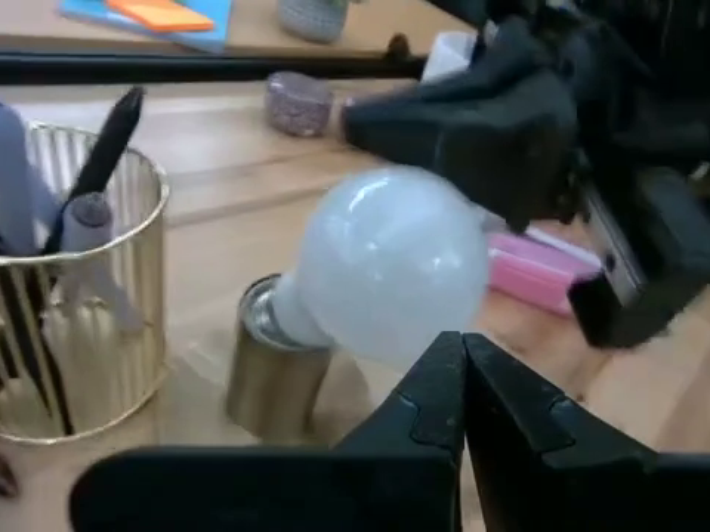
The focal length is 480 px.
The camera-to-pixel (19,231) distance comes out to 17.7 cm.
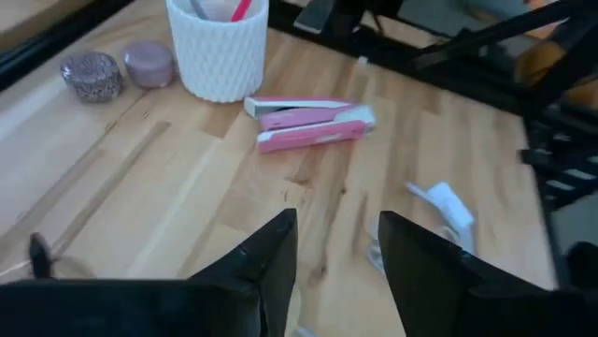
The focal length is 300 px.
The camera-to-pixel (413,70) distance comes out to 54.3 cm.
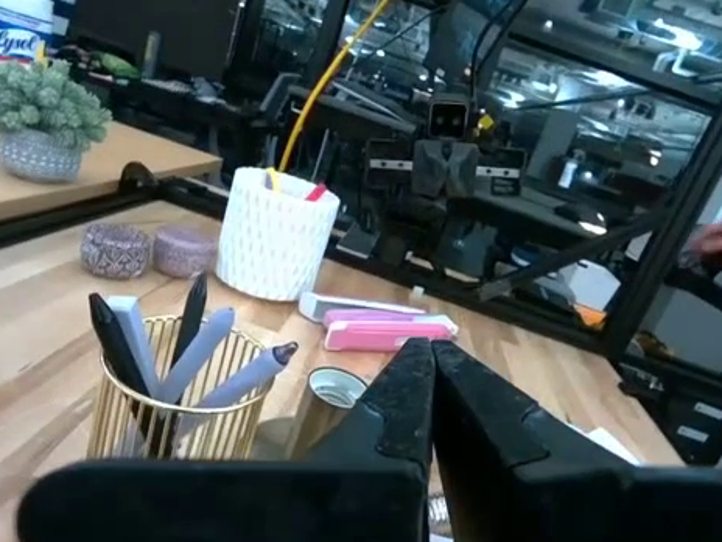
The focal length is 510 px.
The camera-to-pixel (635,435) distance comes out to 54.6 cm.
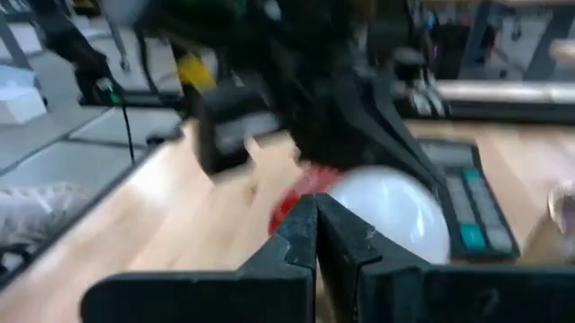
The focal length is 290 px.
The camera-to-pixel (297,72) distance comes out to 16.3 cm.
